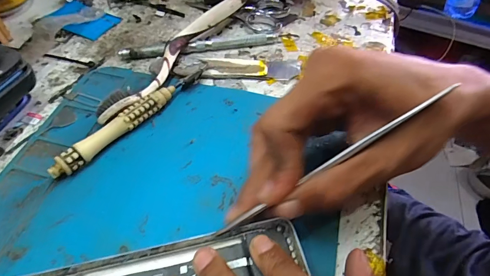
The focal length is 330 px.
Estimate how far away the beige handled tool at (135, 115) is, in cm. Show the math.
Edge pixels: (50, 175), (205, 66)
Physical size across the line of sight: about 12.6 cm
Size in pixels = sqrt((205 - 50)^2 + (175 - 66)^2) = 189 px
Depth = focal length * physical size / size in pixels = 330 * 12.6 / 189 = 22.0 cm
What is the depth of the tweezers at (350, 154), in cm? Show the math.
Edge pixels: (215, 235), (459, 83)
Physical size across the line of sight: about 13.7 cm
Size in pixels = sqrt((459 - 215)^2 + (235 - 83)^2) = 287 px
Depth = focal length * physical size / size in pixels = 330 * 13.7 / 287 = 15.8 cm
